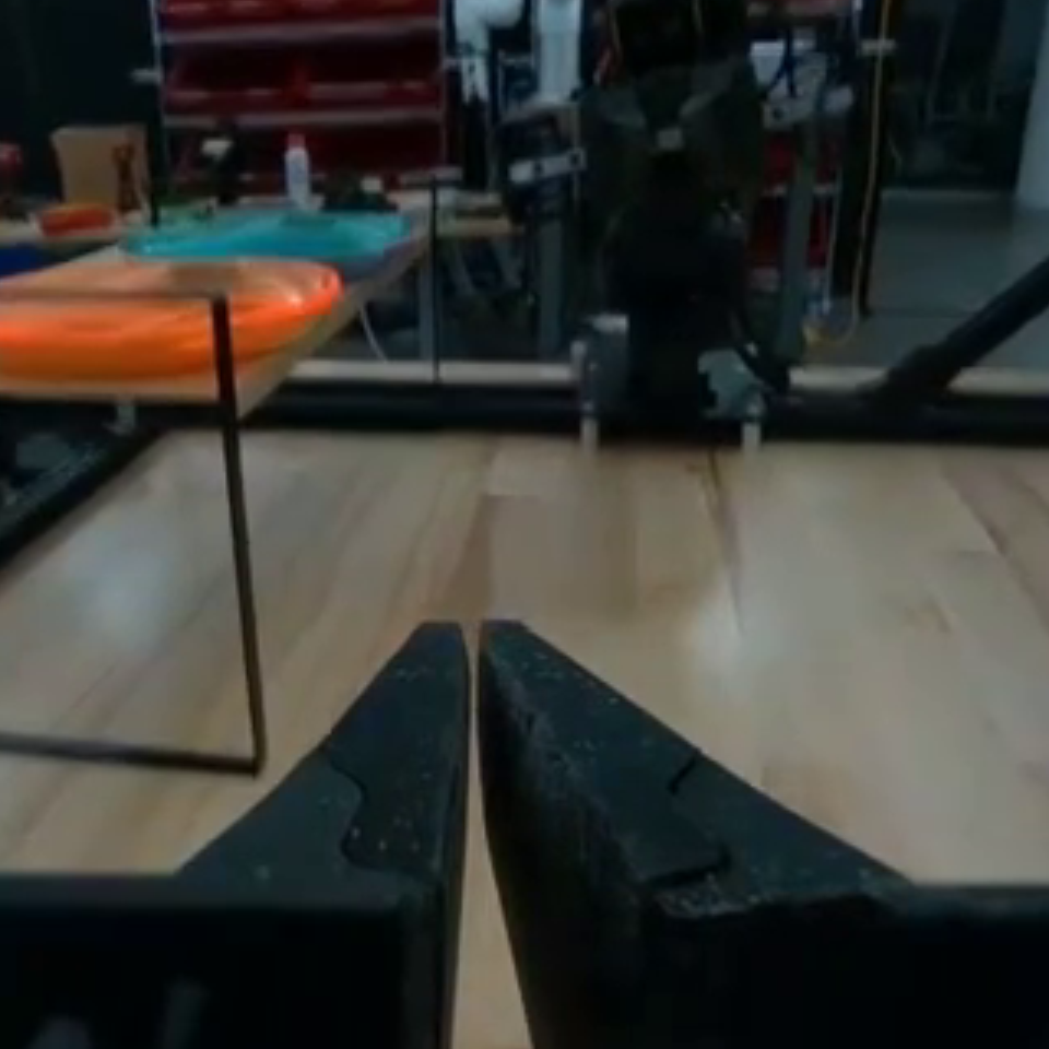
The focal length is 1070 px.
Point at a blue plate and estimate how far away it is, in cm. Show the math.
Pixel: (342, 240)
Endpoints: (122, 245), (398, 245)
Size in pixels = 398 − 122 = 276 px
Actual size ≈ 14.4 cm
Depth = focal length × actual size / size in pixels = 1070 × 14.4 / 276 = 55.8 cm
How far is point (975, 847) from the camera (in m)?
0.347
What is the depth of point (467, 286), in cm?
345.7
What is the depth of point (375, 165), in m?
3.793
